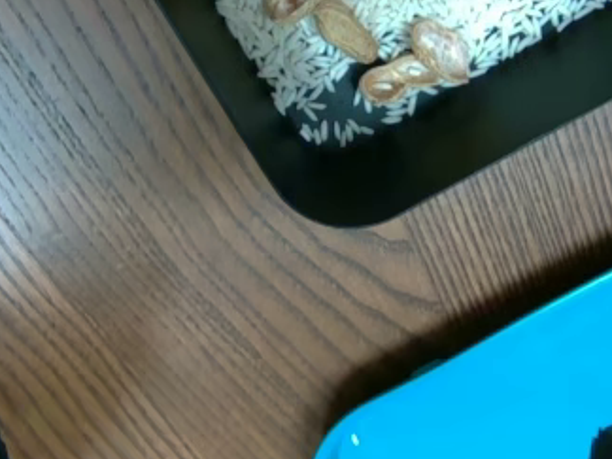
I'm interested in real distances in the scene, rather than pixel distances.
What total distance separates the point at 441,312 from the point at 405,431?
60 mm

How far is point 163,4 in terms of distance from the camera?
166 millimetres

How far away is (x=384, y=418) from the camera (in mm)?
255

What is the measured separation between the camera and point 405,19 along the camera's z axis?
0.595ft

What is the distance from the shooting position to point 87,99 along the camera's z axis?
0.619ft

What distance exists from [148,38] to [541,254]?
15.7cm

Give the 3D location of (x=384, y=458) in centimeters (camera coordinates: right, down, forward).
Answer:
(3.4, 9.9, 26.6)

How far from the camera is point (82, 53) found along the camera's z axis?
18.3 cm

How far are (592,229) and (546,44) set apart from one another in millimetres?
75

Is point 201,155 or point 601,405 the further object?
point 601,405

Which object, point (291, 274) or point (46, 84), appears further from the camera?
point (291, 274)

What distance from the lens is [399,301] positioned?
0.762 ft

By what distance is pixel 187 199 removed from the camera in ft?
0.678

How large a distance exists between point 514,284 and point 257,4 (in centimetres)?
13.9

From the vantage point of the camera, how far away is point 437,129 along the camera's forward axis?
0.619 feet

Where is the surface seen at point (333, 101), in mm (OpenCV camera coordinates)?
(9, -40, 192)

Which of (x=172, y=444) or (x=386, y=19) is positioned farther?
(x=172, y=444)

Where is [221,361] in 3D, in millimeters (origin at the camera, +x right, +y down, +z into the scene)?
(-33, 51, 238)

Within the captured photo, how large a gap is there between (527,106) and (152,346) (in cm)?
15.6

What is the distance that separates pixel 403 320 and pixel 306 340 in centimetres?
3.8

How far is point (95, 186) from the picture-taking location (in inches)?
7.94

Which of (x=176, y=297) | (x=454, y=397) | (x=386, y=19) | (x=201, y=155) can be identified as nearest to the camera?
(x=386, y=19)

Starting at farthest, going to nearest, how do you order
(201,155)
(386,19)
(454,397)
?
(454,397) → (201,155) → (386,19)
